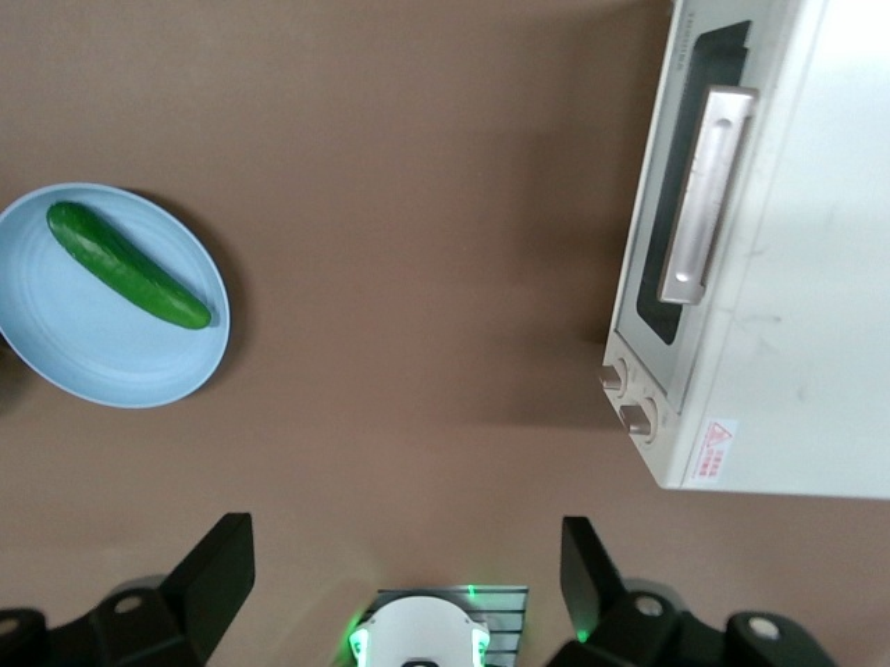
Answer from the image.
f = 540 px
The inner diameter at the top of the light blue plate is 0.215 m.
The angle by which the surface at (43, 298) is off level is 10°.
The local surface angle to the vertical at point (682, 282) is 80°.
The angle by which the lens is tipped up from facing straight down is 23°.
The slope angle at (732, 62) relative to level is 85°.
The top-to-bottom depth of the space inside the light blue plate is 0.020 m.
